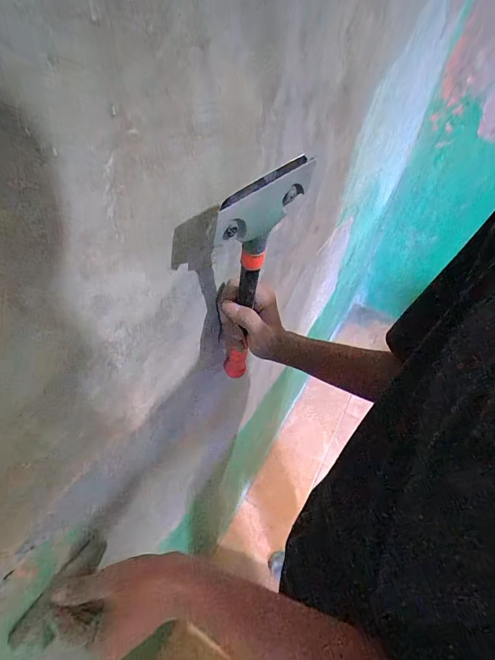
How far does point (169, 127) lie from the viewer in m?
0.236

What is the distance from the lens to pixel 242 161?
13.39 inches

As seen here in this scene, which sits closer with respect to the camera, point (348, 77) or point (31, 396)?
point (31, 396)

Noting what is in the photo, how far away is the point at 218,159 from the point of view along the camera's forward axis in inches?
11.93

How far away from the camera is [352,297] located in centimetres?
202.8

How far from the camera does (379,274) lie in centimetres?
200.0

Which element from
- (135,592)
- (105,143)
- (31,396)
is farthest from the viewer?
(135,592)

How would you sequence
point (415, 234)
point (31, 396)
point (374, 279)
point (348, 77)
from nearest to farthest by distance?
point (31, 396) < point (348, 77) < point (415, 234) < point (374, 279)

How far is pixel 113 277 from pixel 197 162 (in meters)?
0.113

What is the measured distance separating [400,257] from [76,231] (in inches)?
75.81

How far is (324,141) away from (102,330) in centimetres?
43.9

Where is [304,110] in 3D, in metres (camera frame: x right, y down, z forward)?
(0.066, -0.253, 0.410)

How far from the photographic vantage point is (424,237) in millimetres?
1710

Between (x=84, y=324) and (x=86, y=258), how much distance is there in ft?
0.157

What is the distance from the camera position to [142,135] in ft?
0.720

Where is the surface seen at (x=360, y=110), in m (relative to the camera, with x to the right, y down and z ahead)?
(0.192, -0.373, 0.605)

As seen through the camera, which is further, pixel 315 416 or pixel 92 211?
pixel 315 416

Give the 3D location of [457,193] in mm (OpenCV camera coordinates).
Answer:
(920, -598, 1559)

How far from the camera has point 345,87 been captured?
1.620 ft

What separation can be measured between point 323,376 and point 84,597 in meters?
0.342

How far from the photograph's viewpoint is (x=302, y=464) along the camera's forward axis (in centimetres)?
159.7

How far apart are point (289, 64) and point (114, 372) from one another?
12.40 inches

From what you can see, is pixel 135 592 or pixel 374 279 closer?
pixel 135 592
